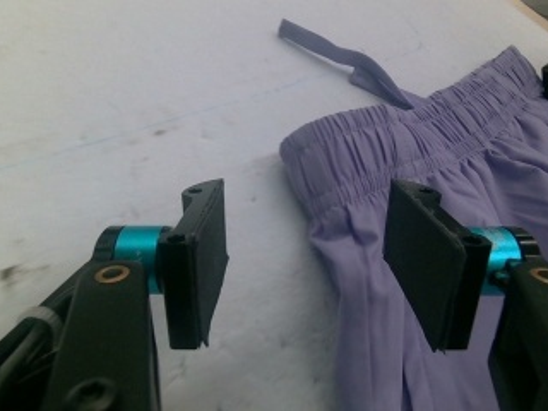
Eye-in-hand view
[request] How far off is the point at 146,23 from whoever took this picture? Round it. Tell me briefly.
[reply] Depth: 8 inches.
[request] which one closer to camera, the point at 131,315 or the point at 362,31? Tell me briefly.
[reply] The closer one is the point at 131,315.
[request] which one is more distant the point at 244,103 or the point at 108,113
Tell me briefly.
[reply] The point at 244,103 is the more distant one.
